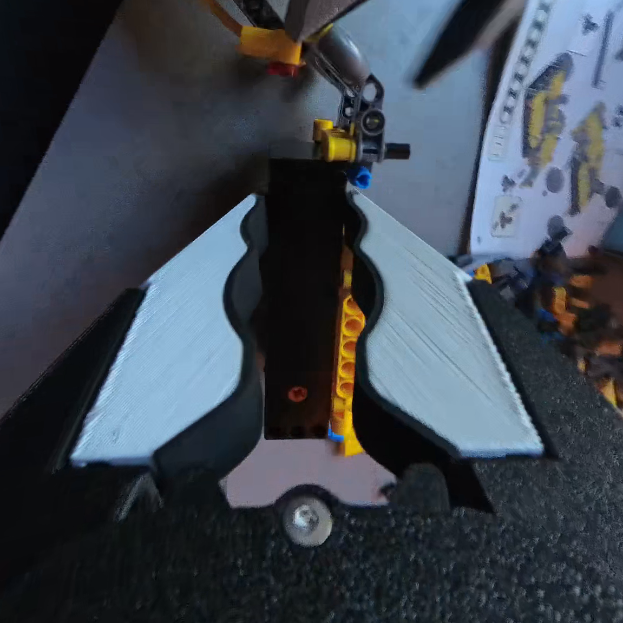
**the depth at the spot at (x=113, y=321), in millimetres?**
The depth is 87 millimetres.

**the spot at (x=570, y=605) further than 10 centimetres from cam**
No.

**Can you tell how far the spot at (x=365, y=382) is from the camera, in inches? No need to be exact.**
Around 3 inches.

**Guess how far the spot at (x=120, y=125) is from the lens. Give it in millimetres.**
I'd estimate 159 millimetres.

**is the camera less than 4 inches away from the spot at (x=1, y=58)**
No.

